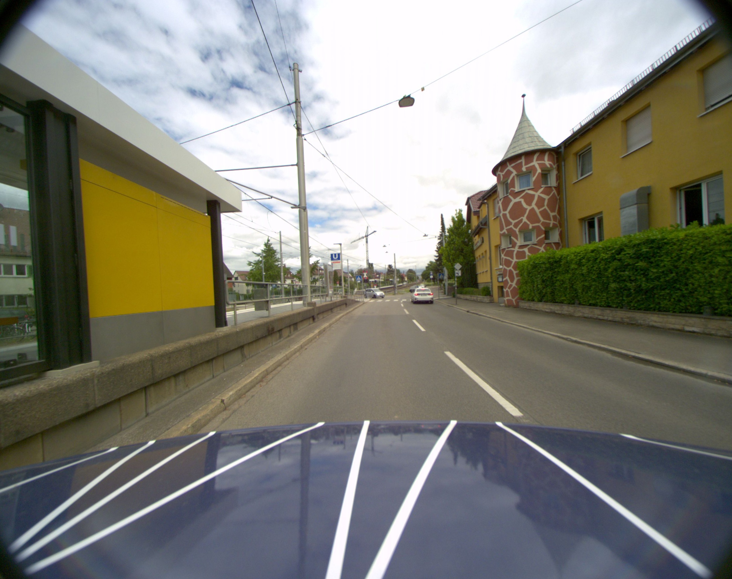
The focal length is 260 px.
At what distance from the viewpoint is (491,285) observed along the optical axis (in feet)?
60.8

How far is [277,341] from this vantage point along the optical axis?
6.83m

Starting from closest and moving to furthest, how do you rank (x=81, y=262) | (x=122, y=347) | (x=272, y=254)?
(x=81, y=262) → (x=122, y=347) → (x=272, y=254)

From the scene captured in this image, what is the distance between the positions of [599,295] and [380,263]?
52.6 metres

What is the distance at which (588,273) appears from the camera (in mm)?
9017

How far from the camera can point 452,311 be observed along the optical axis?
16606mm

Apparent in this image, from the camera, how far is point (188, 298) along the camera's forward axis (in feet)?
12.9

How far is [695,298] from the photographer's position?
244 inches

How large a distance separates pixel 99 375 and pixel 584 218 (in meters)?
16.8

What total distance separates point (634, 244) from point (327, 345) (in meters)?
9.41

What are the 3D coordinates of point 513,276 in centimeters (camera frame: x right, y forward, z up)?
(808, 1421, 91)

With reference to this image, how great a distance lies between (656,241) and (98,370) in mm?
11427

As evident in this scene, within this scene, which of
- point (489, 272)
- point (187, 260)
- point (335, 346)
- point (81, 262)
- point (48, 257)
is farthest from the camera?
point (489, 272)

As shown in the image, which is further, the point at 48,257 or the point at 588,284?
the point at 588,284

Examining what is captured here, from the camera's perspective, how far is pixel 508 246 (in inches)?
586

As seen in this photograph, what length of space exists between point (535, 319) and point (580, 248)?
348 cm

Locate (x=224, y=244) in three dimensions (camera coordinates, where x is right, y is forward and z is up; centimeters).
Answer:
(-272, 488, 90)

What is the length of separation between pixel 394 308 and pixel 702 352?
15.9 m

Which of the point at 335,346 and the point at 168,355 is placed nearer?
the point at 168,355

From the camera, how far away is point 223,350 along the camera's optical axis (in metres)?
4.27

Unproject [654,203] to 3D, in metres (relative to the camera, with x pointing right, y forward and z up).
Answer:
(10.30, 9.23, 3.18)

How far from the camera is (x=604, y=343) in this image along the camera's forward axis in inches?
262

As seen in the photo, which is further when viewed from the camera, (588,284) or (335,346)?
(588,284)
